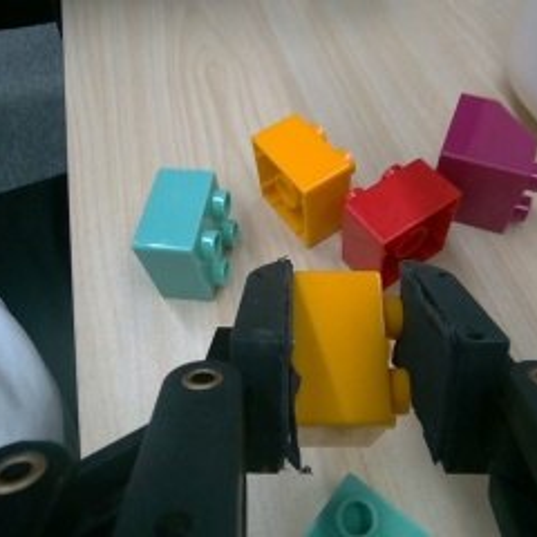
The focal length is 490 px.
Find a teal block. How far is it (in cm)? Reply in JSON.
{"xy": [186, 229], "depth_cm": 14.5}
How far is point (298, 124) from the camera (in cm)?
16.5
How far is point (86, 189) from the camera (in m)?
0.197
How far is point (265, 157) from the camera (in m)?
0.168
